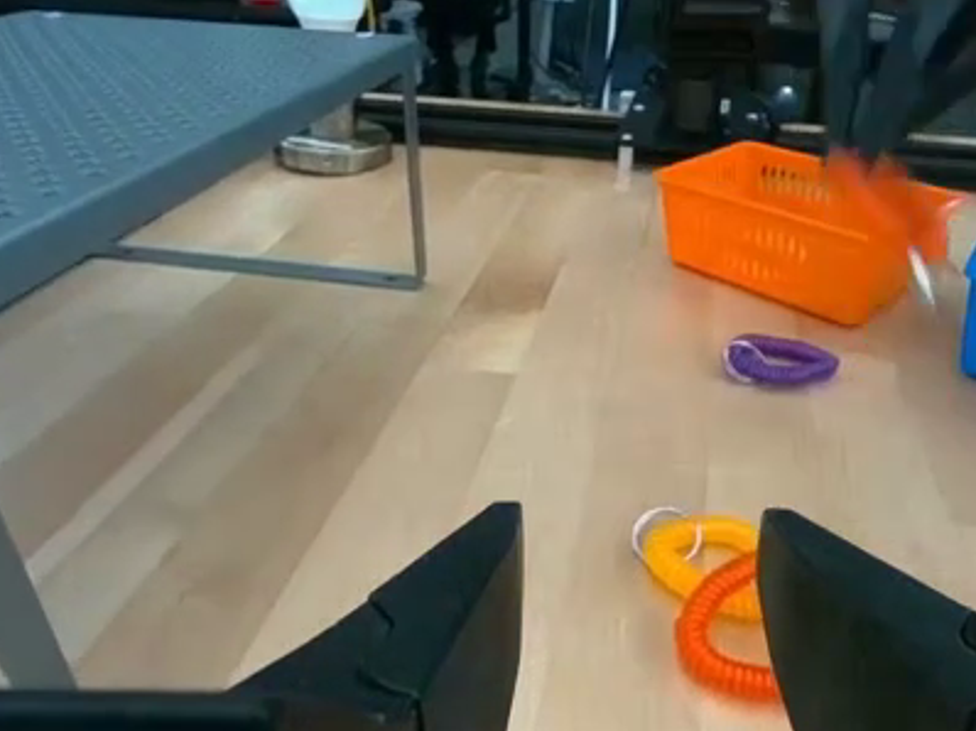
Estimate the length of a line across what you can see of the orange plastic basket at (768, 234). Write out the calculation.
Physical size: about 15.5 cm
Edge pixels: (657, 177), (908, 270)
Size in the image = sqrt((908 - 657)^2 + (270 - 177)^2) = 268 px
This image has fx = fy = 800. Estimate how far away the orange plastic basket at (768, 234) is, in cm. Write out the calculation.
Distance from the camera = focal length * physical size / size in the image = 800 * 15.5 / 268 = 46.3 cm
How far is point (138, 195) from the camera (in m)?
0.209
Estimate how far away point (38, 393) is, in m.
0.376
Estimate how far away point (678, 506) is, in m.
0.307
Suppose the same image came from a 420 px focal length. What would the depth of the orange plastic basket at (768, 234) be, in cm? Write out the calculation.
Distance from the camera = focal length * physical size / size in the image = 420 * 15.5 / 268 = 24.3 cm
